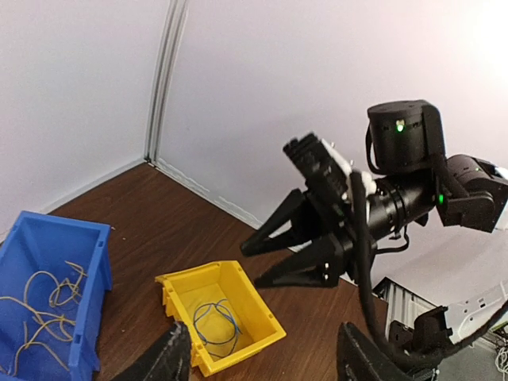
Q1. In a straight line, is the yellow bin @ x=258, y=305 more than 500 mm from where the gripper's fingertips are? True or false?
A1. False.

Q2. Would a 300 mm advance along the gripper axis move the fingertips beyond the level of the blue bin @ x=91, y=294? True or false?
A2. True.

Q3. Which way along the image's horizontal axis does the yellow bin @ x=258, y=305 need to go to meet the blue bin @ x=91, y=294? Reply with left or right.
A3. Left.

